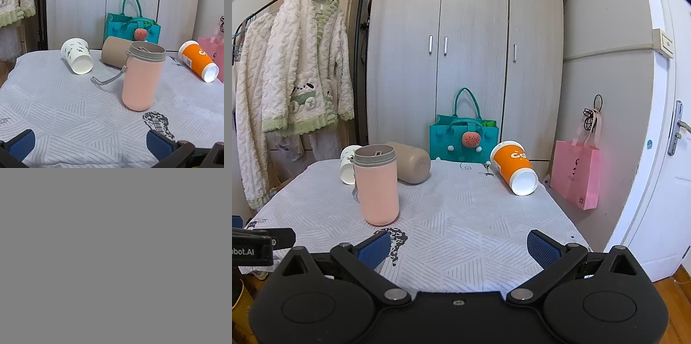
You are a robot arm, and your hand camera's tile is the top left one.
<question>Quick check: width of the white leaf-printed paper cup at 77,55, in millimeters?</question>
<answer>65 millimeters</answer>
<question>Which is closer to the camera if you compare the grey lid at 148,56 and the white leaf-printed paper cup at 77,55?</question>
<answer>the grey lid</answer>
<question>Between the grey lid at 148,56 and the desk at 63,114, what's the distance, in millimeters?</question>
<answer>168 millimeters</answer>
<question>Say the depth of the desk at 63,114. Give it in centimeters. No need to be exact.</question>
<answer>29 centimeters</answer>
